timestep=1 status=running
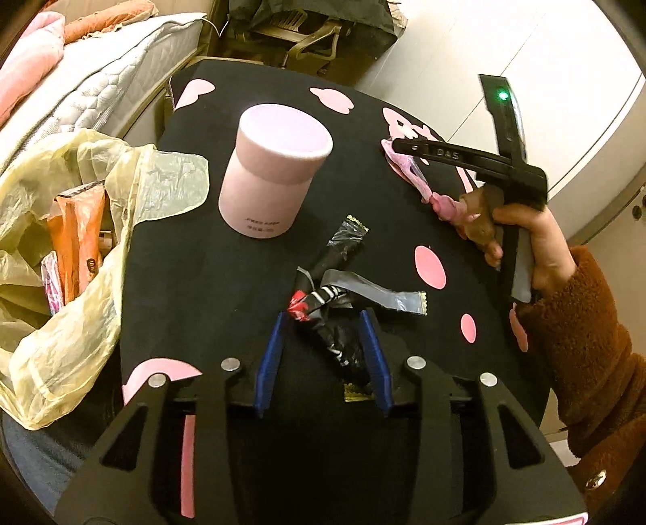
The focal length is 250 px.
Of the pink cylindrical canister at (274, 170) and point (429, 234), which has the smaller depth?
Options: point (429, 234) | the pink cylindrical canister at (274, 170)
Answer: the pink cylindrical canister at (274, 170)
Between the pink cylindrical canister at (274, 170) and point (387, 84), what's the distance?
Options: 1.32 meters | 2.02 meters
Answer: 1.32 meters
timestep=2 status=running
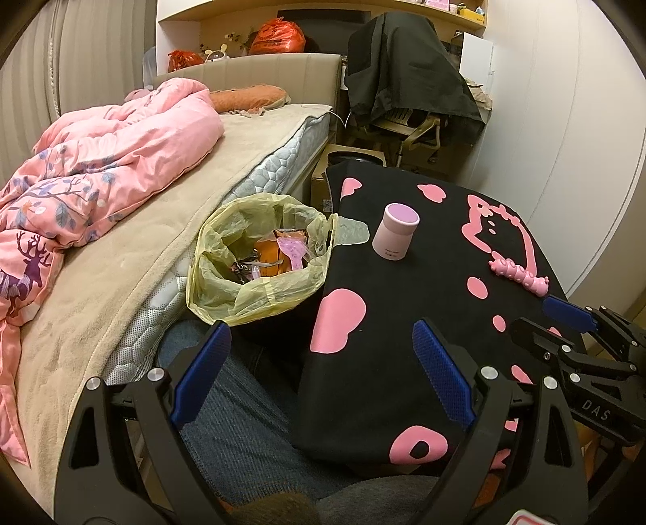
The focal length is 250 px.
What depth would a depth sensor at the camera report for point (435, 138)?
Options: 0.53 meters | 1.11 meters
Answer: 1.11 meters
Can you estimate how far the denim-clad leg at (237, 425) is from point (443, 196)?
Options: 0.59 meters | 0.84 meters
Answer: 0.59 meters
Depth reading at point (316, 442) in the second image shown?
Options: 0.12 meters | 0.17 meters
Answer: 0.17 meters
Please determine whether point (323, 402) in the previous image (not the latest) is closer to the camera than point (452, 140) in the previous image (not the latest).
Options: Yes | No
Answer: Yes
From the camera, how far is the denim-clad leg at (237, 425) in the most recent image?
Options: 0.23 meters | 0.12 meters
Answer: 0.23 meters
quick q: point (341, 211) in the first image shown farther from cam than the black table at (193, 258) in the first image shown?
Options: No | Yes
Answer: Yes
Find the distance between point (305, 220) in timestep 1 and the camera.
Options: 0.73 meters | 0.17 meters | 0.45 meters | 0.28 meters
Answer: 0.17 meters
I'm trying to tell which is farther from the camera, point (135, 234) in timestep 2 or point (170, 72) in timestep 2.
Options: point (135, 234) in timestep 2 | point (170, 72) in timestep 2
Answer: point (170, 72) in timestep 2
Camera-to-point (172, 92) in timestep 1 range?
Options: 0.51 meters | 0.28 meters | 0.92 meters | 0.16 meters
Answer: 0.28 meters
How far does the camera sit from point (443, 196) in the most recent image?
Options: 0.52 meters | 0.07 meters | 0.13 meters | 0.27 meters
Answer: 0.52 meters
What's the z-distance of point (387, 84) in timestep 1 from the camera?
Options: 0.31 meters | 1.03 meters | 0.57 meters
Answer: 1.03 meters
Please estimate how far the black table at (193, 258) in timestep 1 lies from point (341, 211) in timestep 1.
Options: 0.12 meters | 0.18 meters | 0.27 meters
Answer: 0.12 meters
